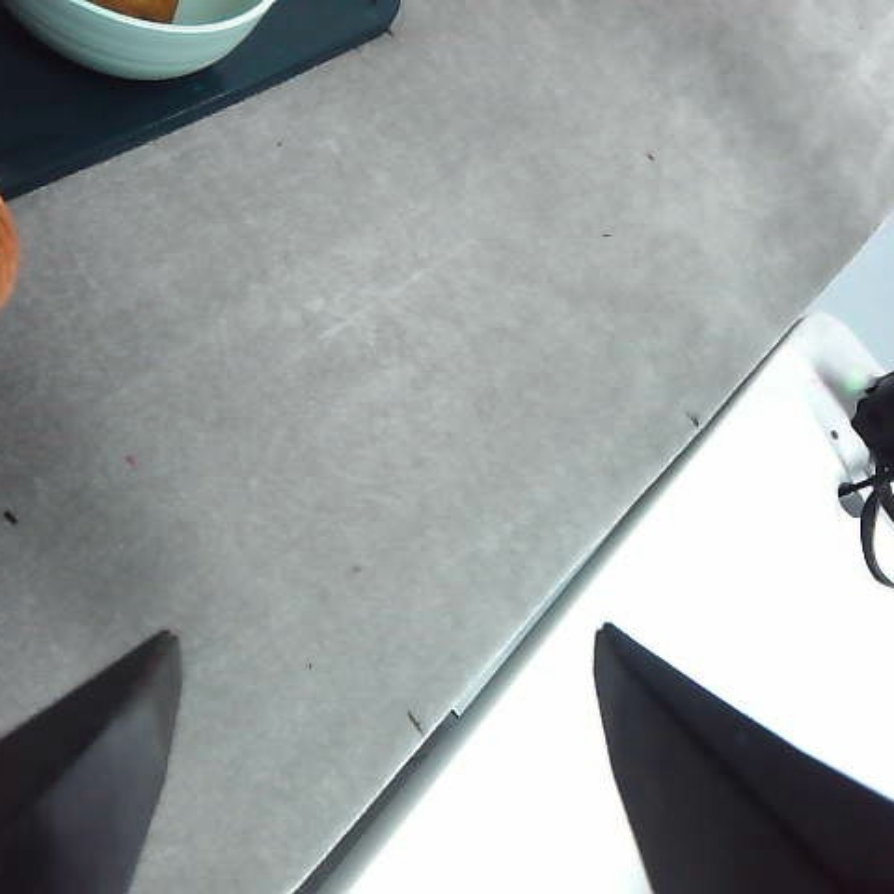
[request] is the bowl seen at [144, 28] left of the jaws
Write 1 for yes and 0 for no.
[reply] 1
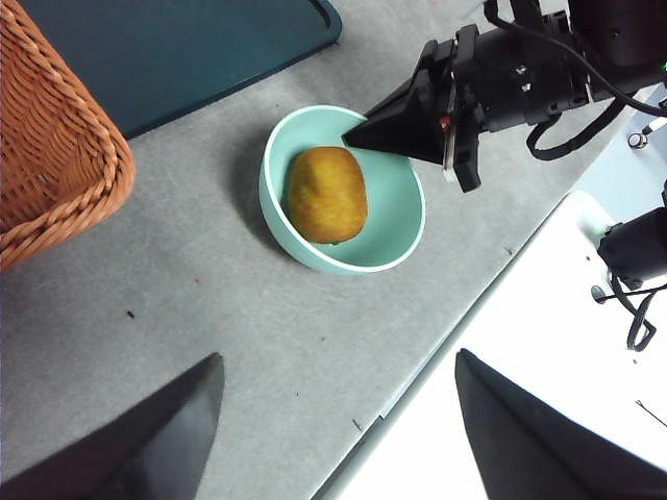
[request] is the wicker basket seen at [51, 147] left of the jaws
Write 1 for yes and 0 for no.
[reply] 1
